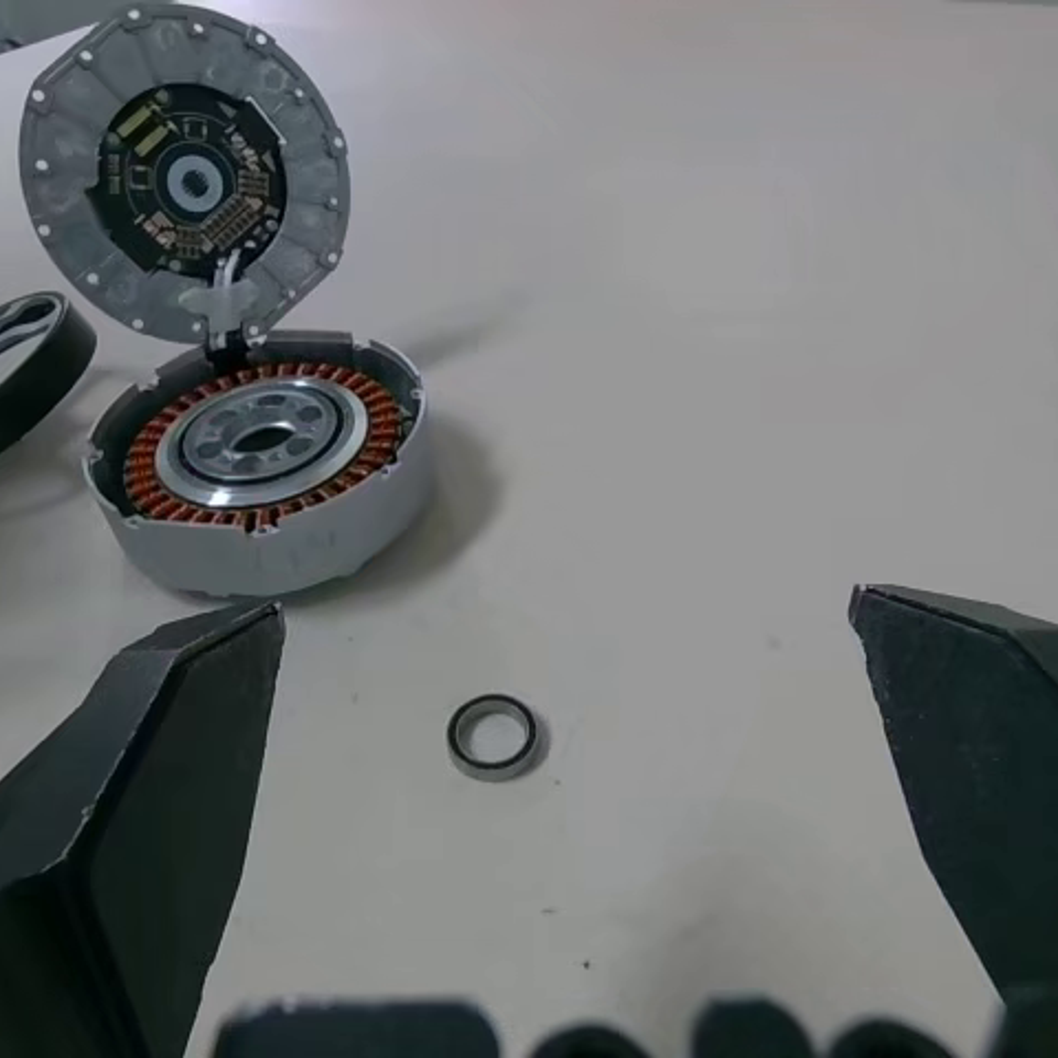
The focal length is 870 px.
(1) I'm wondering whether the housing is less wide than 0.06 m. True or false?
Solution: false
